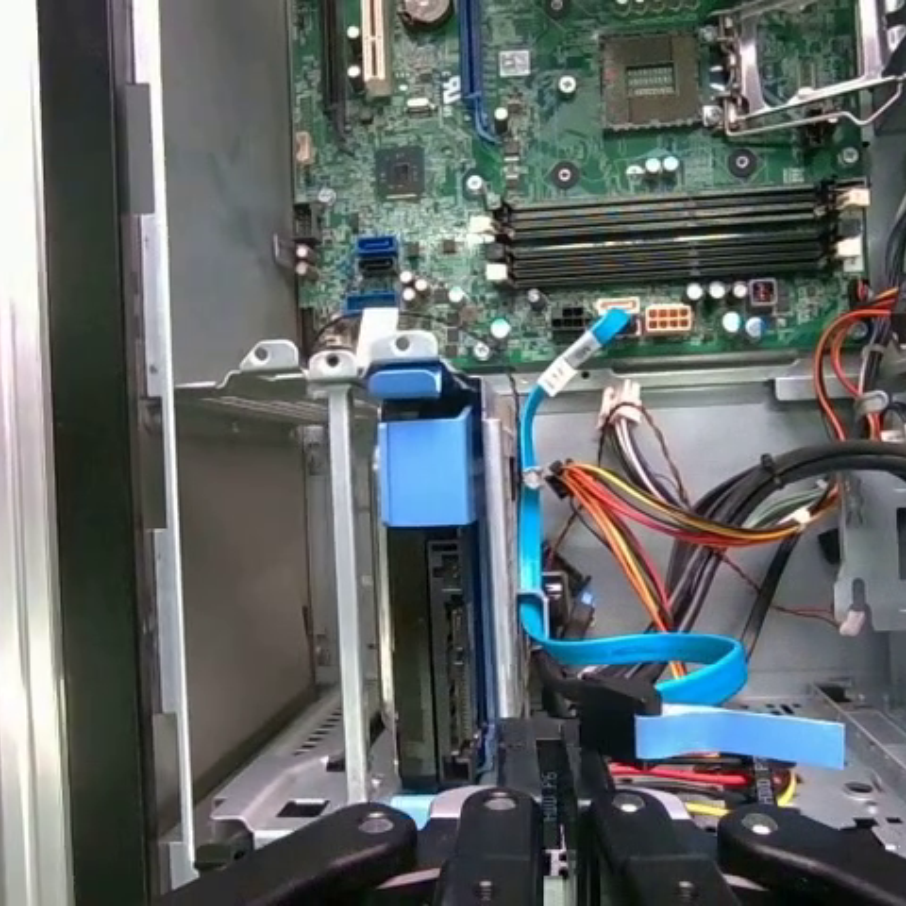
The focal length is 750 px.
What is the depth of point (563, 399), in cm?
33.6
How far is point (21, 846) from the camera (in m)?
0.365
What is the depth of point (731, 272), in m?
0.314
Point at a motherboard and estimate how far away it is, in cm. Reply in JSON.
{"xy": [520, 168], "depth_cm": 32.7}
